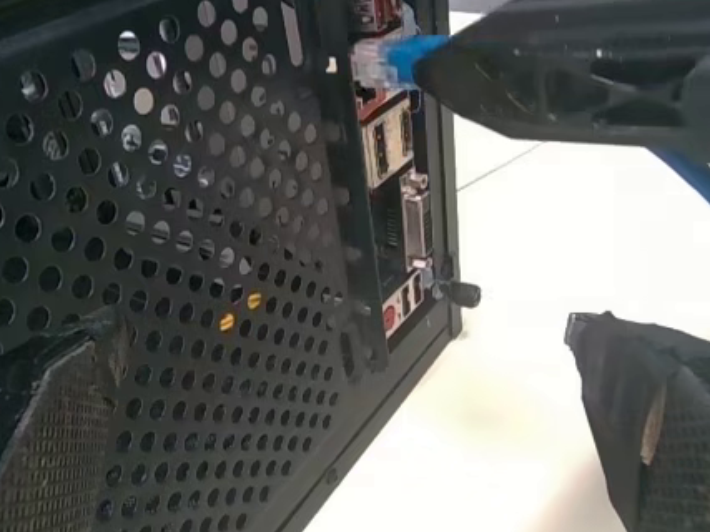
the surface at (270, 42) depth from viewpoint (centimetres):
15.1
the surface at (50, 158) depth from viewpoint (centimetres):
10.9
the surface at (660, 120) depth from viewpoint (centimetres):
11.7
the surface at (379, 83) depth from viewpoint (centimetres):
18.0
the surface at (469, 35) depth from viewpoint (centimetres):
14.9
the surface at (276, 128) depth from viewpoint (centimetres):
15.9
